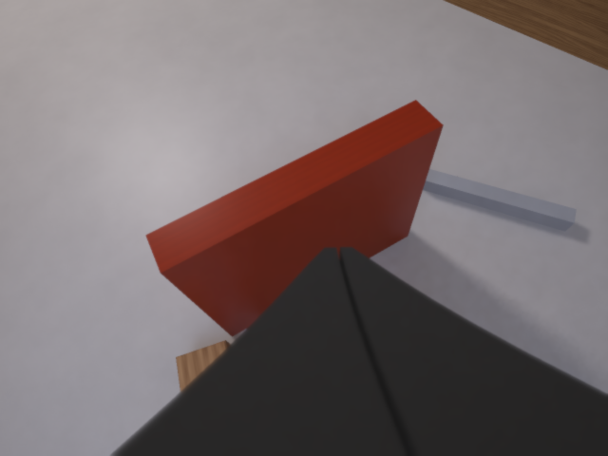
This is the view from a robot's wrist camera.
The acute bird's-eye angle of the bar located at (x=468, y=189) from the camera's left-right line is 24°.
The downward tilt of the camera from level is 60°.
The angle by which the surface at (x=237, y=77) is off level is 0°.
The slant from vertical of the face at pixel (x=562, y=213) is 90°.
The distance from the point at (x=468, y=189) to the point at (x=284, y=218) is 19cm.
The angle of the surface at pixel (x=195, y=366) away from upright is 90°.
